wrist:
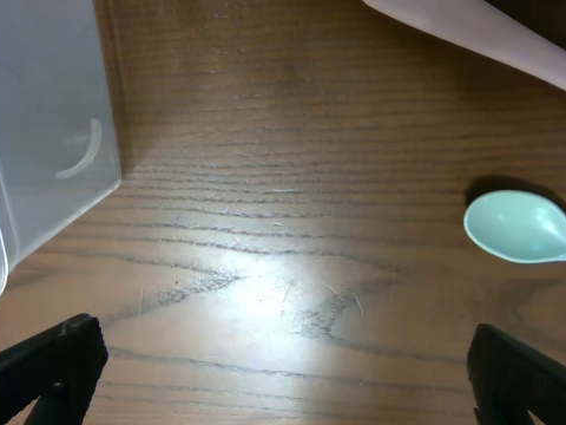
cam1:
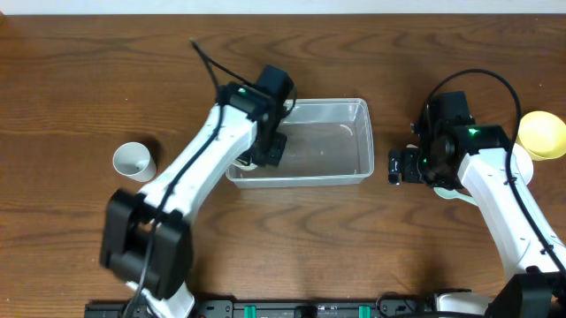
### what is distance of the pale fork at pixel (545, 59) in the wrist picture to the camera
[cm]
15.4 centimetres.

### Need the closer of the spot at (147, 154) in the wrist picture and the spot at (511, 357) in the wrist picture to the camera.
The spot at (511, 357) in the wrist picture.

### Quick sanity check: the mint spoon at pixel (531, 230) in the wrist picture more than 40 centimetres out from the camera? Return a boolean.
False

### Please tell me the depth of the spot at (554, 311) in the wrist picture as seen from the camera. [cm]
19.8 centimetres.

